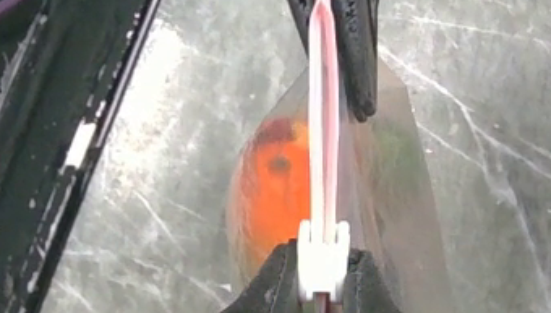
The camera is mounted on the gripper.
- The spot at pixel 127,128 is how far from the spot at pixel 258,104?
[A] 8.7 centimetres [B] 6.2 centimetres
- [A]
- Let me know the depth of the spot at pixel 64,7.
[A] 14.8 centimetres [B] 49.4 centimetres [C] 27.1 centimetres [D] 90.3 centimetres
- [B]
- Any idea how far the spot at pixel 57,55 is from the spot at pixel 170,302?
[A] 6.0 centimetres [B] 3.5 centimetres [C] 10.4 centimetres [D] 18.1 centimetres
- [D]
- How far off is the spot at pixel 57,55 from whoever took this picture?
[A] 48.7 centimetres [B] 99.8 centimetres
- [A]
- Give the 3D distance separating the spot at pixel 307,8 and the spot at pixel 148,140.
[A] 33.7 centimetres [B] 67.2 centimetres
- [A]
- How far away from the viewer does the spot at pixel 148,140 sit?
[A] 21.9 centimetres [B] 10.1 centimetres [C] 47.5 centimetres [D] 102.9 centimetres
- [C]
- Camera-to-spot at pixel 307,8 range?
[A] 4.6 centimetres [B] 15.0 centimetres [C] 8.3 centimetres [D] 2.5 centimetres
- [B]
